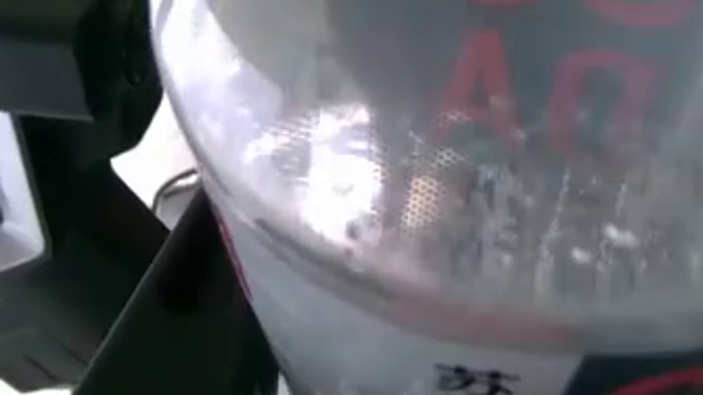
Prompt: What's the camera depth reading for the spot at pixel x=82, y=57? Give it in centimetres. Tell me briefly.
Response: Roughly 15 centimetres from the viewpoint.

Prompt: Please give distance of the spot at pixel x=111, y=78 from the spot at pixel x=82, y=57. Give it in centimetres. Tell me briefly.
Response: Straight line: 1 centimetre.

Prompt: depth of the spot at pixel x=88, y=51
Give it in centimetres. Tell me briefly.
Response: It's roughly 15 centimetres from the lens.

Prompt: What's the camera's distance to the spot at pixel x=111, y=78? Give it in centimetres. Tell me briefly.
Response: It's about 16 centimetres away.

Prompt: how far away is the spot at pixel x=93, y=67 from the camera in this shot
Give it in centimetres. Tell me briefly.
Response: The depth is 16 centimetres.

